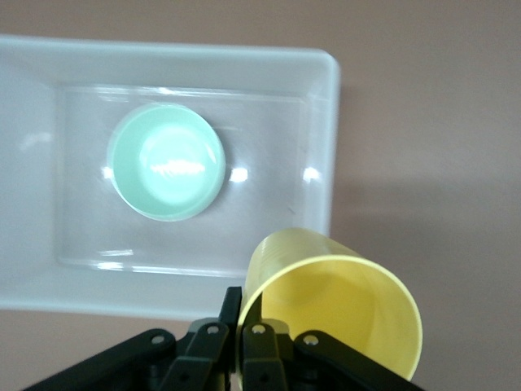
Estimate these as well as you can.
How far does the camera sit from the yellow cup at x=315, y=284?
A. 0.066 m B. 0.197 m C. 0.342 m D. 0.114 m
B
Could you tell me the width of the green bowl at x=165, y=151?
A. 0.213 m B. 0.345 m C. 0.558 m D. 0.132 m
D
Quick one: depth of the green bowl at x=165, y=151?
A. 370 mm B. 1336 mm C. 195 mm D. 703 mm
A
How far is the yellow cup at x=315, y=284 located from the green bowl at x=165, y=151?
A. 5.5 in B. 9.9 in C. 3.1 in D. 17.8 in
B
